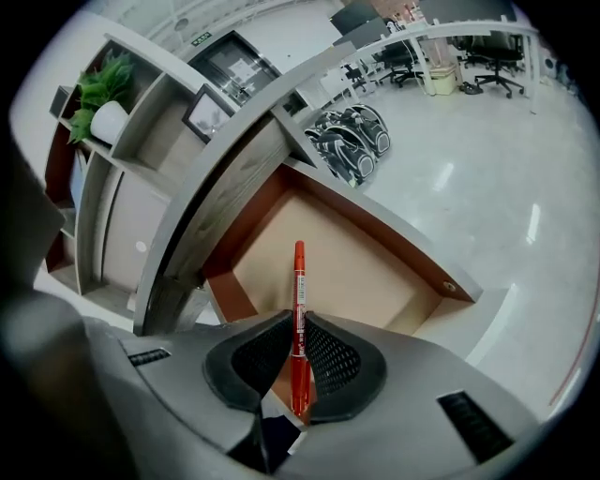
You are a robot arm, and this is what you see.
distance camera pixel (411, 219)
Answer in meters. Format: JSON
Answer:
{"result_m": 0.617}
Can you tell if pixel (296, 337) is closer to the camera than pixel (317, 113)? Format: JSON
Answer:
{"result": true}
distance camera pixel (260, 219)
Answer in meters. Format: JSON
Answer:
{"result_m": 0.213}
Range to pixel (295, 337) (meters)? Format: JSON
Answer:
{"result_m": 0.103}
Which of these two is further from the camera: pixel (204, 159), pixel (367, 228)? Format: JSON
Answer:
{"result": "pixel (367, 228)"}
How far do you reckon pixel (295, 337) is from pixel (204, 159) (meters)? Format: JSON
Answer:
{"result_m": 0.141}
